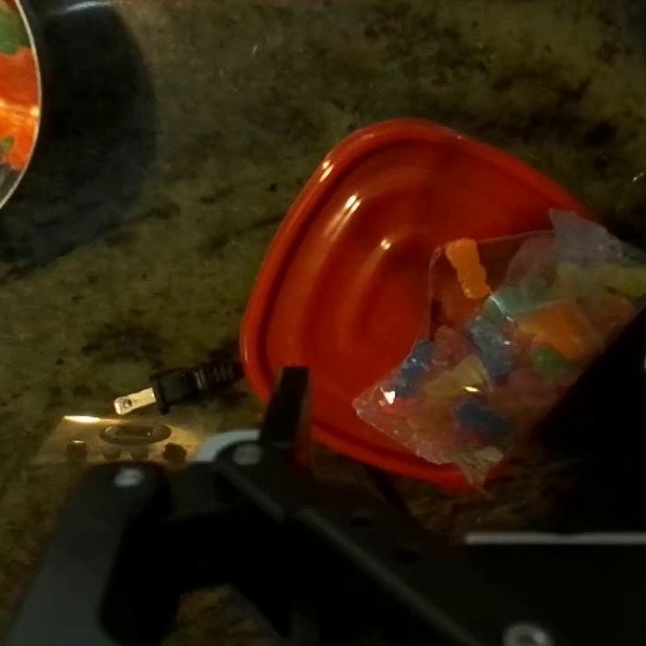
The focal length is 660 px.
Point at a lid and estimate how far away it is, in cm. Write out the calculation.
Location: (355, 242)
Opposite edges: (331, 447), (472, 139)
Size in pixels = sqrt((472 - 331)^2 + (447 - 139)^2) = 339 px
True size: about 15.3 cm
Distance = focal length * true size / size in pixels = 660 * 15.3 / 339 = 29.8 cm
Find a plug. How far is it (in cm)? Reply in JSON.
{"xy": [180, 387], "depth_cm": 29.5}
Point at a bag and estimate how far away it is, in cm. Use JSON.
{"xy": [508, 342], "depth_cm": 28.4}
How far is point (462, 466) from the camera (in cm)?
30.4
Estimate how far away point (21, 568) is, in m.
0.348
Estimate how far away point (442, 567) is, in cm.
8.1
